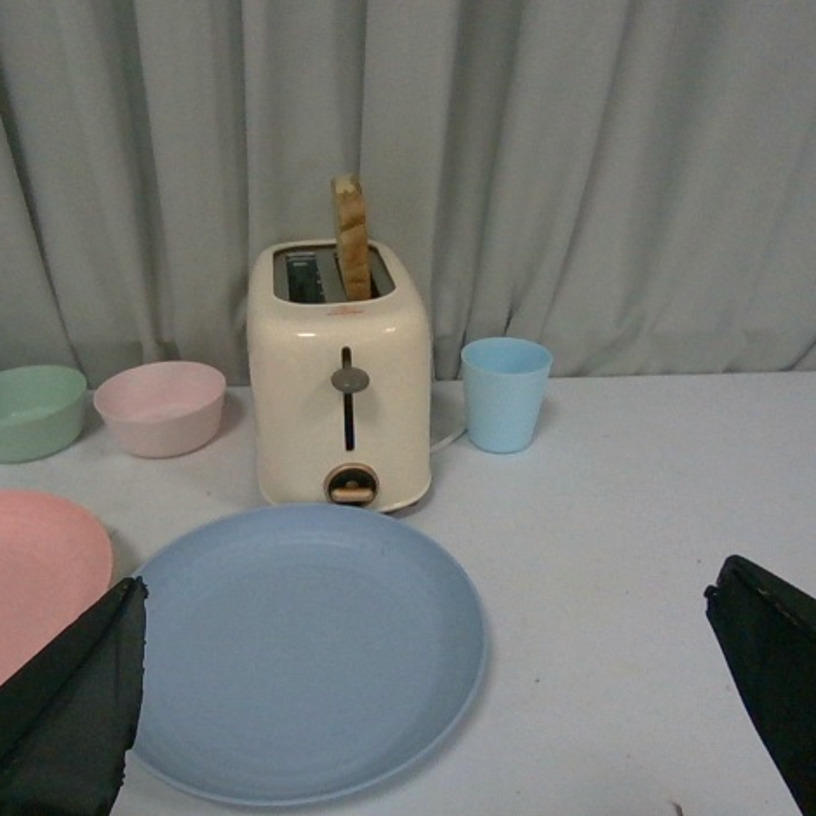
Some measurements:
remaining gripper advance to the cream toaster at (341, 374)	326mm
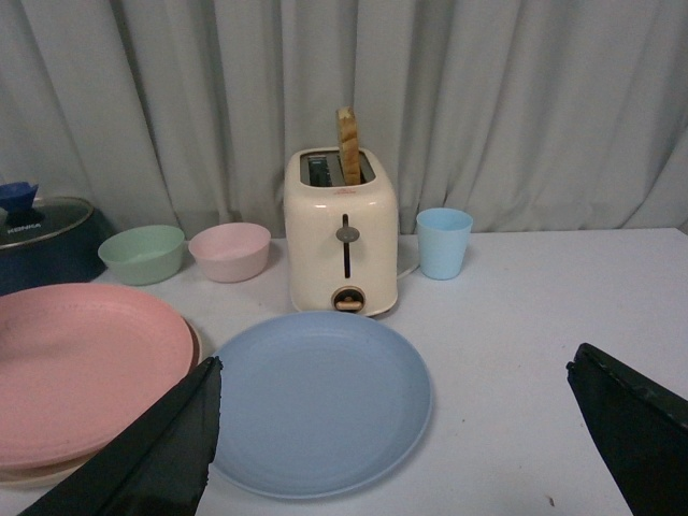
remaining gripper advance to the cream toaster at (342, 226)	335mm
